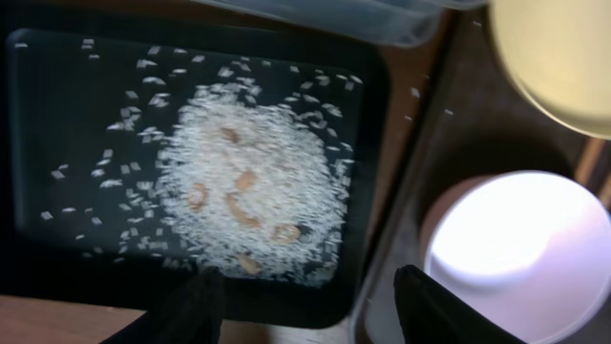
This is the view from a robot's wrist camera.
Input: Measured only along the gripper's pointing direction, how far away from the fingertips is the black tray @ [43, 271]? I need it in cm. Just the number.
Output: 11.1
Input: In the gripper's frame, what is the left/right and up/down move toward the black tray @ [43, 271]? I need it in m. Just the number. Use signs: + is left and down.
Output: (0.207, 0.104)
